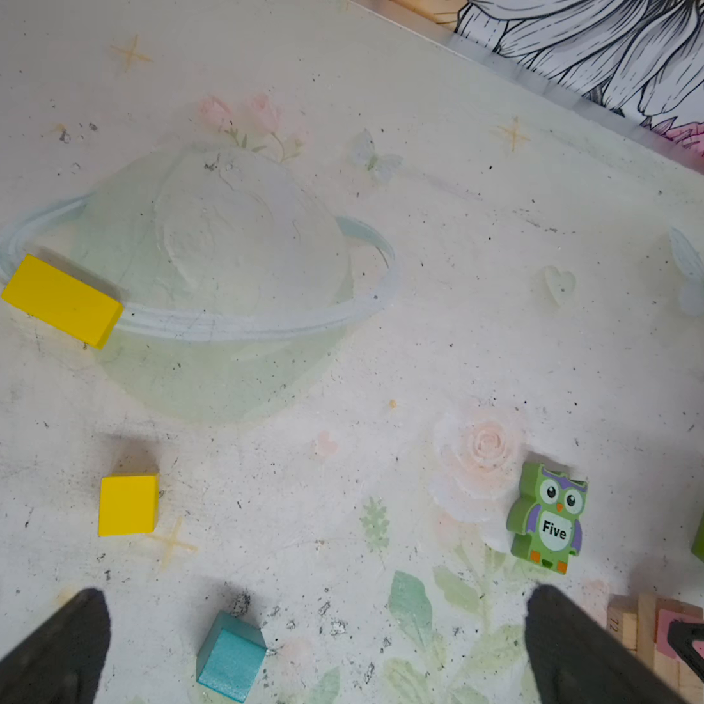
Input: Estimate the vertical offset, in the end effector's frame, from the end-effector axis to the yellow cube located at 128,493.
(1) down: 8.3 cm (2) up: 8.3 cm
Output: (1) down: 8.3 cm
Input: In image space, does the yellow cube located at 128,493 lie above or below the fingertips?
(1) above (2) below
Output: (1) above
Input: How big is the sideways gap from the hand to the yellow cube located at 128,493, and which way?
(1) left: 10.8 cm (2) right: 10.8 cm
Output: (1) left: 10.8 cm
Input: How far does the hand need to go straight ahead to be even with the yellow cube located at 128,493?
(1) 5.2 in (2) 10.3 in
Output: (1) 5.2 in
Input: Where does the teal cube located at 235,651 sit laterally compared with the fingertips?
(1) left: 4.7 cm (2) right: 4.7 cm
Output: (1) left: 4.7 cm
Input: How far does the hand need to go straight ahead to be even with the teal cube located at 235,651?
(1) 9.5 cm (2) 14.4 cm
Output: (1) 9.5 cm
